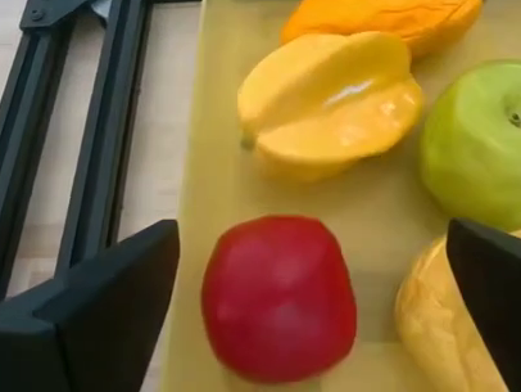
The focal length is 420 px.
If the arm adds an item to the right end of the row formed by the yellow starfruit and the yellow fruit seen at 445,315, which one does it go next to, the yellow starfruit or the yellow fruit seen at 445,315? The yellow fruit.
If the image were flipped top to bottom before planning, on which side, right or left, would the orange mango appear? Right.
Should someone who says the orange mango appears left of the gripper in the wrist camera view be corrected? Yes.
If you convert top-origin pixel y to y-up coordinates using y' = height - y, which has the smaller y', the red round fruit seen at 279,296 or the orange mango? The red round fruit.
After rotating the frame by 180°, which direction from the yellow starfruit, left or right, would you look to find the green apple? Left.
